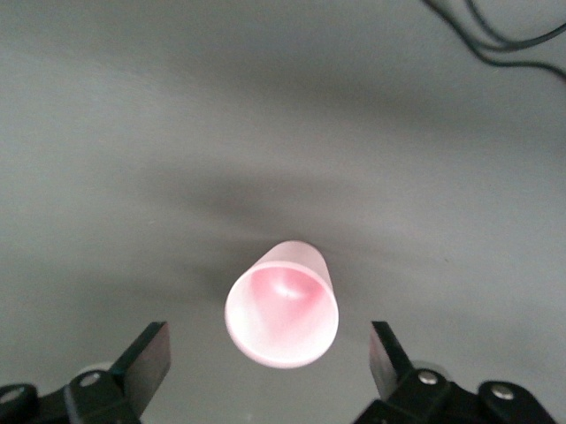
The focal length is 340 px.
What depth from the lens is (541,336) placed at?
27.8cm

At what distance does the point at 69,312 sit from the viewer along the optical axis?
33.0cm

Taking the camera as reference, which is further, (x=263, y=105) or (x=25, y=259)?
(x=25, y=259)

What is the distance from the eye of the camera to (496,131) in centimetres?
25.2

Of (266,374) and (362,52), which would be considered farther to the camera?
(266,374)

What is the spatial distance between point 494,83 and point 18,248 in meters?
0.43

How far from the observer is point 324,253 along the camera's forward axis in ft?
0.94

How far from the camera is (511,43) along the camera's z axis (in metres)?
0.24

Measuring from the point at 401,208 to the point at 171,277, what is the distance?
0.684ft

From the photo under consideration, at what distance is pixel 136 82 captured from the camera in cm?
27.8

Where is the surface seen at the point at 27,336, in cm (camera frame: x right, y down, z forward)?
(-26.0, 12.5, 34.2)

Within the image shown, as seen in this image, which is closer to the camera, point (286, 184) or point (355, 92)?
point (355, 92)

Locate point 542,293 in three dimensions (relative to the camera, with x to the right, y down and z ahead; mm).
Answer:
(206, 64, 271)

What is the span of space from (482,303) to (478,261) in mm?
36

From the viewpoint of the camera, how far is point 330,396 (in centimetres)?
31.2

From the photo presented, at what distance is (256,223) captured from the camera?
0.949ft

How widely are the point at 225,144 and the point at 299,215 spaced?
0.08 m

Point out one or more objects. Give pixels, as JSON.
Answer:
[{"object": "cup", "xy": [283, 305]}]
